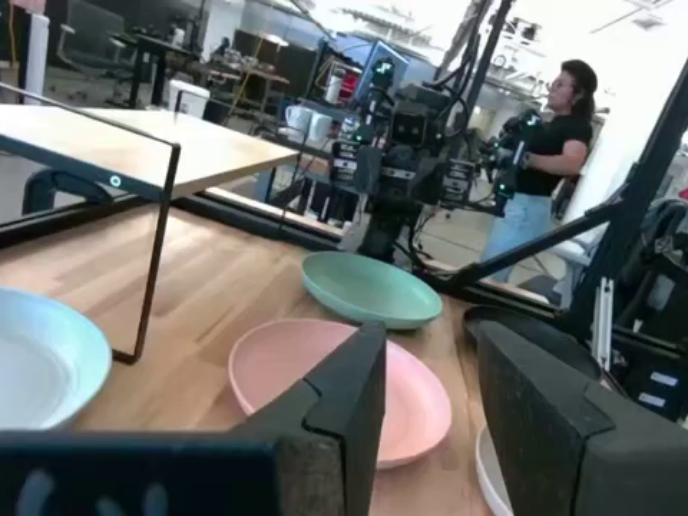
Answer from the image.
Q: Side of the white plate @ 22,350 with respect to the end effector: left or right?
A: Left
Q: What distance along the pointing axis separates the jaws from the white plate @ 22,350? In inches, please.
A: 8.0 in
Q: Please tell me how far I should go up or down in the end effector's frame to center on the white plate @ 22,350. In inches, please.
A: Down by 4.9 in
